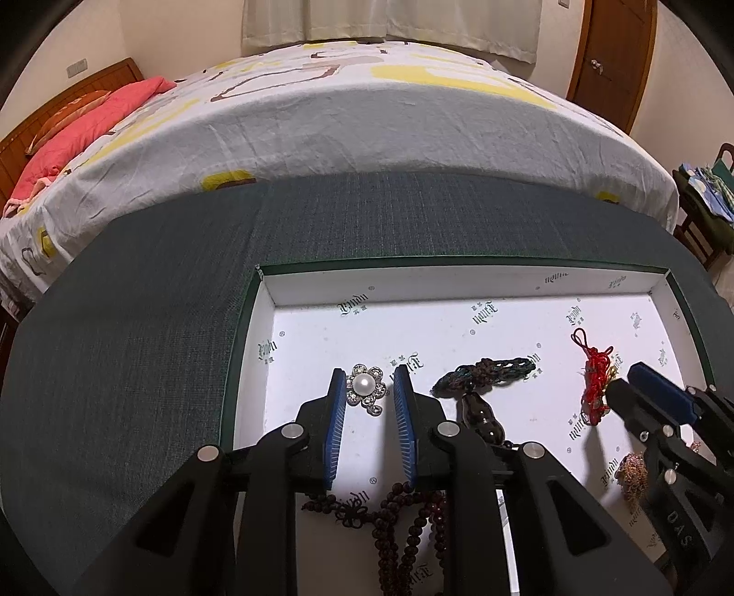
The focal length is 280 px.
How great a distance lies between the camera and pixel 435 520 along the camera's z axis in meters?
0.09

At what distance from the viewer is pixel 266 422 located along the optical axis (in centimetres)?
12.5

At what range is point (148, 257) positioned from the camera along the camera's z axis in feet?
0.70

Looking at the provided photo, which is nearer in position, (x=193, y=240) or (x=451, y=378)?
(x=451, y=378)

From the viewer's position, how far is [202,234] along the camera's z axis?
228 mm

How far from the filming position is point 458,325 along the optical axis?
15.4 centimetres

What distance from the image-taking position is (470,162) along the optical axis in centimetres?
29.3

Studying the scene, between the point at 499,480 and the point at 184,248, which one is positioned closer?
the point at 499,480

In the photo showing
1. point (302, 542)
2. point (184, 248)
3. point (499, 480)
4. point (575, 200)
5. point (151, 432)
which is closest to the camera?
point (499, 480)

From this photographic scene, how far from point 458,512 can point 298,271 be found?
4.89 inches

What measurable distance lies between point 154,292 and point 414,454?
0.23 m

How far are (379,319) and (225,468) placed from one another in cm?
11.2

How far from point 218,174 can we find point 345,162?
163 millimetres

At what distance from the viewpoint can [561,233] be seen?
23.6 cm

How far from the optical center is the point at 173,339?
0.16 m

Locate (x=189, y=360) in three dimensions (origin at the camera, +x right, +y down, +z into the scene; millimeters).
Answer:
(-115, 34, 151)

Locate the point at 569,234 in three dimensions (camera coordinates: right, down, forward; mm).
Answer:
(211, -77, 236)

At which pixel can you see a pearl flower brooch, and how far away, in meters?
(365, 389), 0.135 meters
